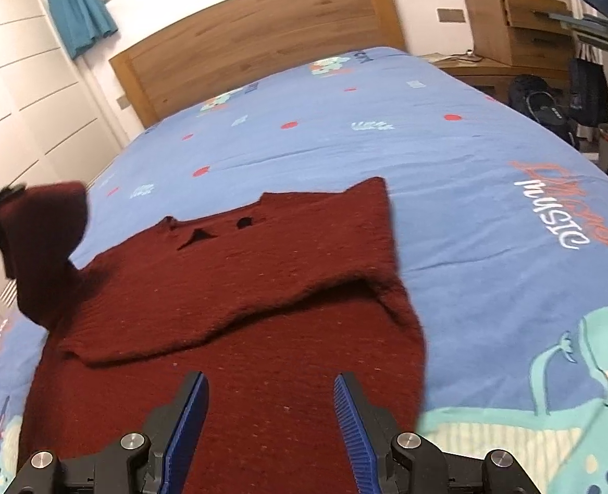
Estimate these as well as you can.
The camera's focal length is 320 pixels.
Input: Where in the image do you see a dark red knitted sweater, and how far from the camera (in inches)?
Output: (239, 354), 10.6 inches
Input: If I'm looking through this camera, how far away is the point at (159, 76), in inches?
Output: 59.5 inches
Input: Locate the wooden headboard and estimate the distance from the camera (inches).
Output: (259, 30), 54.9 inches
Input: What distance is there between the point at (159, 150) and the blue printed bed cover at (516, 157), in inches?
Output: 39.7 inches
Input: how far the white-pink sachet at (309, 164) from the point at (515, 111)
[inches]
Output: I don't see the white-pink sachet anywhere in the frame.
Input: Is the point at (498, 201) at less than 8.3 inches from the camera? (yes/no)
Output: no
